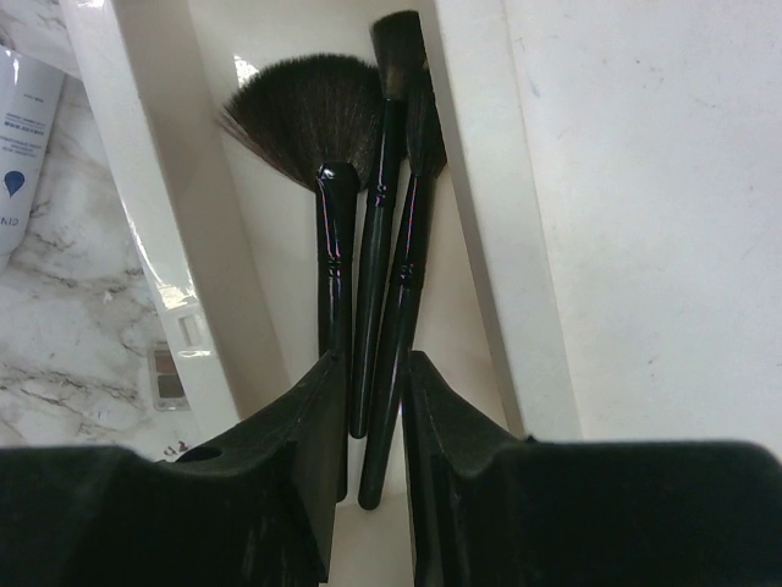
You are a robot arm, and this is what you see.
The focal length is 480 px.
the white bottle horizontal side vs hand: left
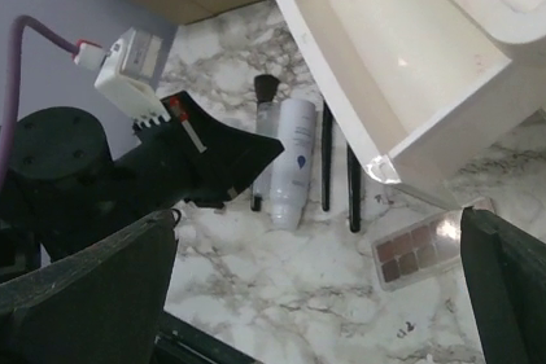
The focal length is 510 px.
the palette horizontal side vs hand: right
